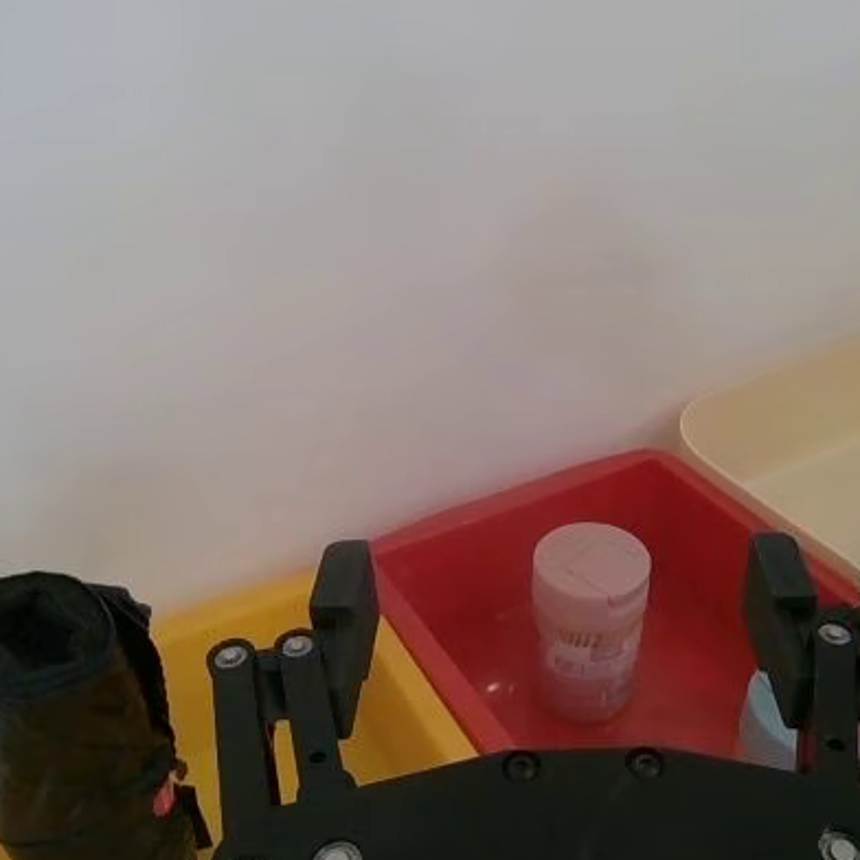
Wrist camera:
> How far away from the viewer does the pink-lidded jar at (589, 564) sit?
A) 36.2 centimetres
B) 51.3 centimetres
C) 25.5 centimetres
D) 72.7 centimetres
A)
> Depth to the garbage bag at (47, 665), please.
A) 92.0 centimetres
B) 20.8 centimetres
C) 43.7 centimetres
B)
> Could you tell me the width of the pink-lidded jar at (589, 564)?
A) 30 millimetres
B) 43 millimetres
B)
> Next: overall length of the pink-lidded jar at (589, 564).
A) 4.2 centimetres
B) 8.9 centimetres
B)
